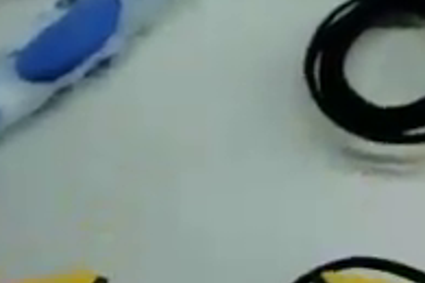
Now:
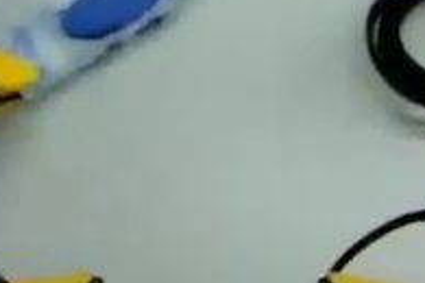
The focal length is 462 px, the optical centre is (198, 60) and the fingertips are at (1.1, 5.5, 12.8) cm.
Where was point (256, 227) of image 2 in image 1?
[198, 268]
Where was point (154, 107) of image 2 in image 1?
[101, 150]
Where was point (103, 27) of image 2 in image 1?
[55, 69]
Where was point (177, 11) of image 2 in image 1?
[125, 52]
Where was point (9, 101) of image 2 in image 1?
out of view
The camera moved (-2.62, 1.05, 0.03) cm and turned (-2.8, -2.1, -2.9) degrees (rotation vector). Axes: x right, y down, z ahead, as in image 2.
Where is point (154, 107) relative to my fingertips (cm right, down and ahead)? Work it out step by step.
In image 1: (101, 150)
Lens distortion: small
Corrected for the turn = (101, 150) rotated by (2.8, 2.1, 2.9) degrees = (115, 122)
Disparity in x = 115 − 154 = -39 px
Pixels from centre = 115 − 198 = -83 px
Depth = (focal length × move right − pixels from centre × move ahead) ÷ disparity = (462 × (-2.62) − (-83) × 0.03) ÷ (-39) = (-1210.44 − (-2.49)) ÷ (-39) = -1207.95 ÷ (-39) = 31.0 cm
Right of the camera = (x − centre x) × depth ÷ focal length = (154 − 198) × 31.0 ÷ 462 = -3.0 cm
Down from the camera = (y − centre y) × depth ÷ focal length = (107 − 60) × 31.0 ÷ 462 = 3.2 cm
From the fingertips = (right, down, depth) − fingertips = (-3.0, 3.2, 31.0) − (1.1, 5.5, 12.8) = (-4.1, -2.3, 18.2) cm
Between the fingers? no
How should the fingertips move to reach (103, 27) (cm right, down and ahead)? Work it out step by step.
In image 1: (55, 69)
Lens distortion: too large to triangulate
Estimated depth ≈ 36.0 cm
Right of the camera = (x − centre x) × depth ÷ focal length = (103 − 198) × 36.0 ÷ 462 = -7.4 cm
Down from the camera = (y − centre y) × depth ÷ focal length = (27 − 60) × 36.0 ÷ 462 = -2.6 cm
From the fingertips = (right, down, depth) − fingertips = (-7.4, -2.6, 36.0) − (1.1, 5.5, 12.8) = (-8.5, -8.1, 23.2) cm
Between the fingers? no
